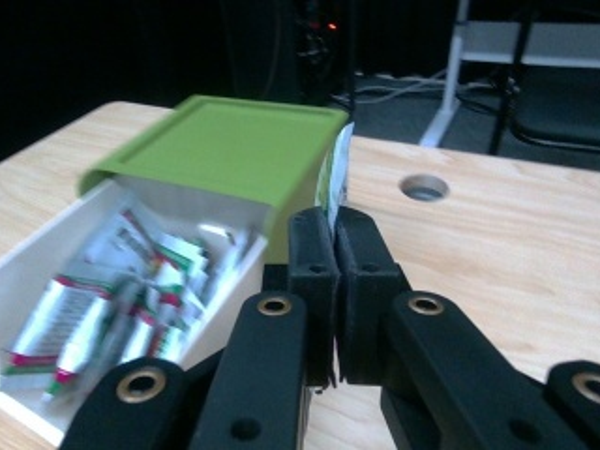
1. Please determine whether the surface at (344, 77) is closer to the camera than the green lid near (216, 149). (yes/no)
no
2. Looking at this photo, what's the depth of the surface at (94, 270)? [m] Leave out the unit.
0.257
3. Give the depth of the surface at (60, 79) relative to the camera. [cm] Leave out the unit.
123.6
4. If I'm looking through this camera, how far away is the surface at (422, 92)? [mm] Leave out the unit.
2078
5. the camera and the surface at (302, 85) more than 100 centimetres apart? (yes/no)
yes
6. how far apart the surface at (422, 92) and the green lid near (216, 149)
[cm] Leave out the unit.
201.9
